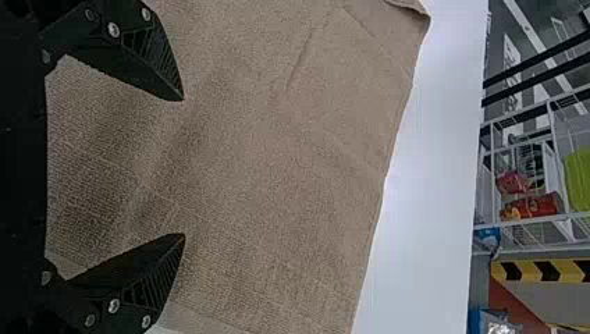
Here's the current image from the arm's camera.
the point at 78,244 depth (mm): 197
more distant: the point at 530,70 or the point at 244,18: point at 530,70
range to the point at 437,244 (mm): 378
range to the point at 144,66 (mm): 148
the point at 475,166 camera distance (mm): 500
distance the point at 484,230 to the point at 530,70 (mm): 3712
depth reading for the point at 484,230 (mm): 1473
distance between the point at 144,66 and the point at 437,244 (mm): 371
